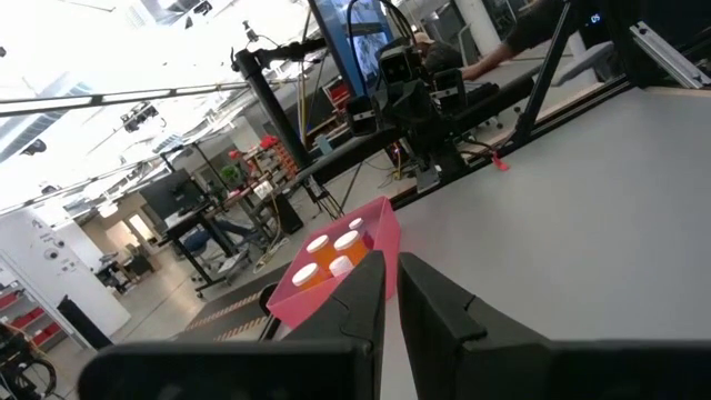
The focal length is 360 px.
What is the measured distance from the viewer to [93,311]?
3.622m

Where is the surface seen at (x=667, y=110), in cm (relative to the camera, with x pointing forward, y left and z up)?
(39.2, -34.0, 10.2)

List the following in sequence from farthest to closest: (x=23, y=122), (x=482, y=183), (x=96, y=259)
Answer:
(x=96, y=259), (x=23, y=122), (x=482, y=183)

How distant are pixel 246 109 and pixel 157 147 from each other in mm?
1068

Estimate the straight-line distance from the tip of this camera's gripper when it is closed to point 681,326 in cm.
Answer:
22.0

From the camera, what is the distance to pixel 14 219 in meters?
3.395

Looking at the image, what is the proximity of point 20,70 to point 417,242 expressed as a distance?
390.9 cm

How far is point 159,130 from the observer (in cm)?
388.2

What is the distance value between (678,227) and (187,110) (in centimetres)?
431.4

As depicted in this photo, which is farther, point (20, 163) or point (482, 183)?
point (20, 163)

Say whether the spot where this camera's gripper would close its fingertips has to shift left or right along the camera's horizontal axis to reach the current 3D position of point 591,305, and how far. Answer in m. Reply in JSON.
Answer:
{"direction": "right", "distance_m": 0.159}

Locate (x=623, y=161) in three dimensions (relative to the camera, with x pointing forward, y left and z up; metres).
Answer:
(0.364, -0.271, 0.043)

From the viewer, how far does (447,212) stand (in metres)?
0.480

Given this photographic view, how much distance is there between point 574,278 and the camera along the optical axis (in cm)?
28.5

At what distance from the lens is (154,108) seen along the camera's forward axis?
379.9 centimetres

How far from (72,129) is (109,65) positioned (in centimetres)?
87.5

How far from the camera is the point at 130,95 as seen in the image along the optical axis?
358.0 cm

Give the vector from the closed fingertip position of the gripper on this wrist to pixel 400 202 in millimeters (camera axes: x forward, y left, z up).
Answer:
(493, -60, 20)

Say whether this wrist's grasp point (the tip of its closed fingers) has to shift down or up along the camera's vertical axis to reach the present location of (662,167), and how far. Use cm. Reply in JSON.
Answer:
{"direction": "up", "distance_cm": 5.2}

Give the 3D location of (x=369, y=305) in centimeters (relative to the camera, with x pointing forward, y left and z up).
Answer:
(7.0, -0.2, -2.0)

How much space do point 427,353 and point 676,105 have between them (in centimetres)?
48.4

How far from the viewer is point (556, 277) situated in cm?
29.6

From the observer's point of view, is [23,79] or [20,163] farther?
[20,163]

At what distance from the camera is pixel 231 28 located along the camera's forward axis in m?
3.579

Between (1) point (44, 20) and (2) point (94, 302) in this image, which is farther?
(2) point (94, 302)

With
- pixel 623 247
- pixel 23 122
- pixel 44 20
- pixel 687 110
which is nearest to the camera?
pixel 623 247

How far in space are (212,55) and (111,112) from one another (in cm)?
123.2
